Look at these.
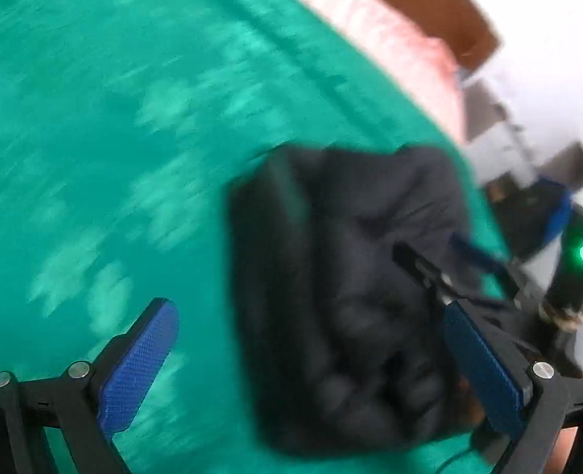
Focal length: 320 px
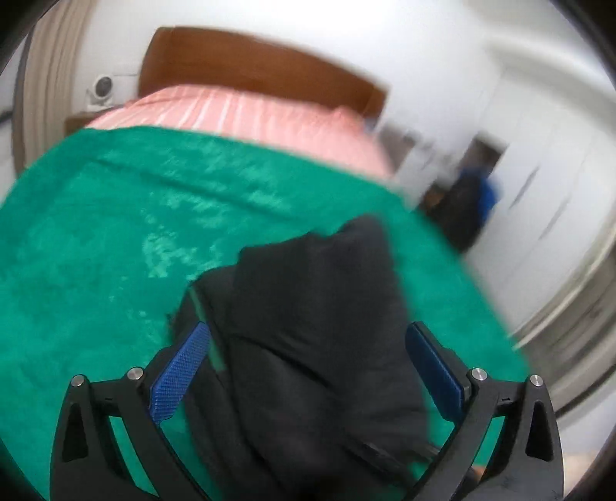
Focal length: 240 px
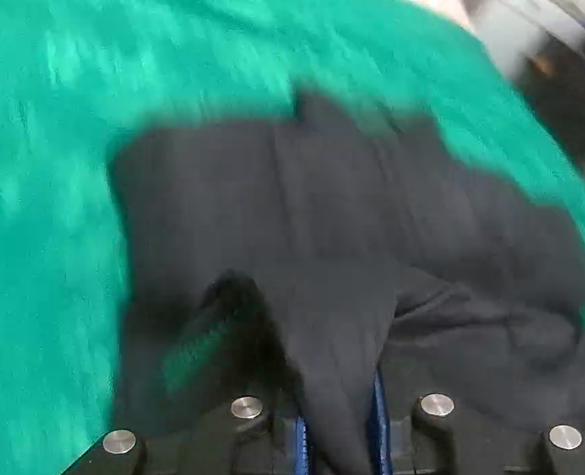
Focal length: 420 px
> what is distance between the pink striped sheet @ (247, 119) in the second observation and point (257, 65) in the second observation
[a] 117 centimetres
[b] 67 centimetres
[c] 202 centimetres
[b]
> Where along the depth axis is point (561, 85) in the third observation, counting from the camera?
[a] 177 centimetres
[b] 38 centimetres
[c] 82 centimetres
[a]
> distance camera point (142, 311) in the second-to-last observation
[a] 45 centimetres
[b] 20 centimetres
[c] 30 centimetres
[c]
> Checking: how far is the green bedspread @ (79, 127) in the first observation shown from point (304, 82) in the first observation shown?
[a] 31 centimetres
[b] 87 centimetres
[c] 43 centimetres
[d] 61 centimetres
[c]
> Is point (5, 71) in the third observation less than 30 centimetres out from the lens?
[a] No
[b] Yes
[a]
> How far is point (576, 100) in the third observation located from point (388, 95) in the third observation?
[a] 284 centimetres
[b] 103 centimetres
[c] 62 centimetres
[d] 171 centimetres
[d]
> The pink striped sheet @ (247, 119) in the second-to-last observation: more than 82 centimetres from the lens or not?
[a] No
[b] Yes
[b]
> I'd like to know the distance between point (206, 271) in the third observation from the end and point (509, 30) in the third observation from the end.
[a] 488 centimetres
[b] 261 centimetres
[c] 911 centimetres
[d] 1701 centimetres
[b]
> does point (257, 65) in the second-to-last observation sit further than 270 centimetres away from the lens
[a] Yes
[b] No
[b]
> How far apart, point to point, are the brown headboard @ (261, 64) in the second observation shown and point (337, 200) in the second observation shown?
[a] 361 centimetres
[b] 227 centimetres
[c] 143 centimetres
[c]
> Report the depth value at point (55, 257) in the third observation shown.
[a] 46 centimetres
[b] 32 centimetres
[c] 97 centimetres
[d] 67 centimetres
[b]
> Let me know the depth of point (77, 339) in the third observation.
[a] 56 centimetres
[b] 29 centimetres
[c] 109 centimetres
[b]
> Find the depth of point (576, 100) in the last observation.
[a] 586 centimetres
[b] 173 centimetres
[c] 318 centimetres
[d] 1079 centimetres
[b]
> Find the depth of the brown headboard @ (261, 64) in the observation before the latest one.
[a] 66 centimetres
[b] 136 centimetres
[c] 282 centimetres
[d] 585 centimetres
[b]
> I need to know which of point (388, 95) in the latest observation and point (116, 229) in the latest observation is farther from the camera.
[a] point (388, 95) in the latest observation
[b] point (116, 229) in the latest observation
[a]
